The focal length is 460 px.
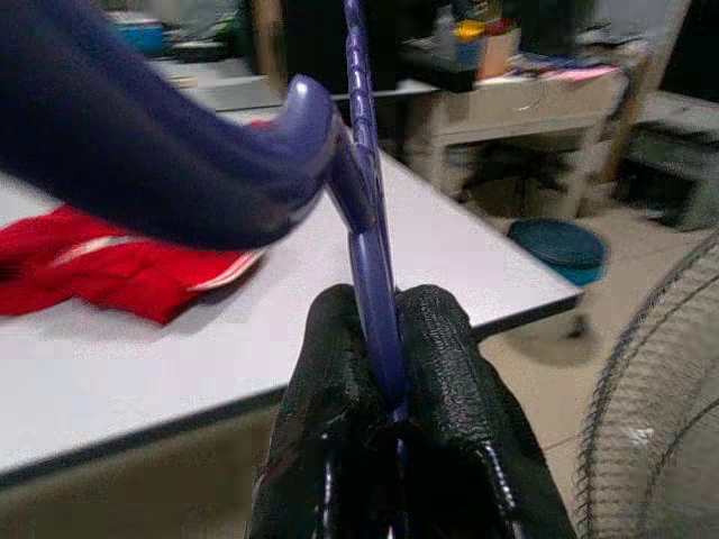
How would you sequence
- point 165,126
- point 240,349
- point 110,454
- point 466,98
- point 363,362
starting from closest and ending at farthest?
point 165,126
point 363,362
point 110,454
point 240,349
point 466,98

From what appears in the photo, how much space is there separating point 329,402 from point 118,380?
0.880 feet

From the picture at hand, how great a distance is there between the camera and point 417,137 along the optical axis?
3.605 feet

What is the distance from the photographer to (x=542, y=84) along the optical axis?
107.2 cm

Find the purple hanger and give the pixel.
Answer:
(365, 213)

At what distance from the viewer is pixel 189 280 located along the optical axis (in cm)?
33.6

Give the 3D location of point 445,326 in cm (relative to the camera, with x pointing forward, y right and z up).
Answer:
(7.1, 1.3, -1.0)

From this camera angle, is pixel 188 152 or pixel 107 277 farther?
pixel 107 277

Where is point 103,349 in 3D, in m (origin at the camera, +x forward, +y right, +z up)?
(0.302, -0.170, -0.056)

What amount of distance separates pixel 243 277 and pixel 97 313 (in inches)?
4.26

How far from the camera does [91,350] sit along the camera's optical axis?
0.301 meters

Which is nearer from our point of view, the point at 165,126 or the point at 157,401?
the point at 165,126

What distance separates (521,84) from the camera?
1.052 metres

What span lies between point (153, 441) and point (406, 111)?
904 millimetres

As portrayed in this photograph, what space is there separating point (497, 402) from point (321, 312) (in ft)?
0.107

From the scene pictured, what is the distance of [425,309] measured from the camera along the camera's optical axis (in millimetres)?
75

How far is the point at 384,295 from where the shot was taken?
0.235 feet

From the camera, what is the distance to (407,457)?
0.205 feet
